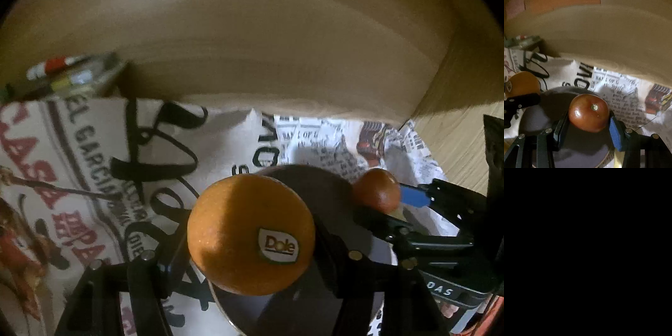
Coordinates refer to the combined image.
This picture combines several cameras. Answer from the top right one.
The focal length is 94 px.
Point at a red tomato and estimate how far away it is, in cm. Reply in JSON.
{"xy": [589, 112], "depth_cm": 9.4}
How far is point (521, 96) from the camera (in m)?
0.105
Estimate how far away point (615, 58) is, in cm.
21.1
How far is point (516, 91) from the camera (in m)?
0.109
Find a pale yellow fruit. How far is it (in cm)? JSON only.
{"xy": [616, 165], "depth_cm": 11.4}
